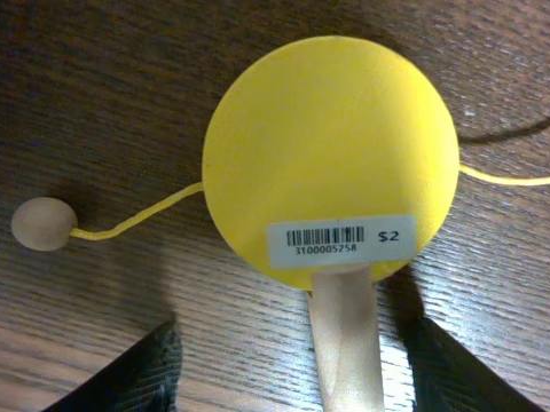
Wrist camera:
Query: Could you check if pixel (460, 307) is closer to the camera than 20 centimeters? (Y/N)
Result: Y
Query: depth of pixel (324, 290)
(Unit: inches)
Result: 3.0 inches
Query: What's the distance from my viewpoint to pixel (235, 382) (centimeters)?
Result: 10.2 centimeters
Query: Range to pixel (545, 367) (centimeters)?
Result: 9.9 centimeters
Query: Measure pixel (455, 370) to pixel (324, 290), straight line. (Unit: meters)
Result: 0.028 meters
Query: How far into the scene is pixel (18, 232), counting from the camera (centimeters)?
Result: 8.6 centimeters
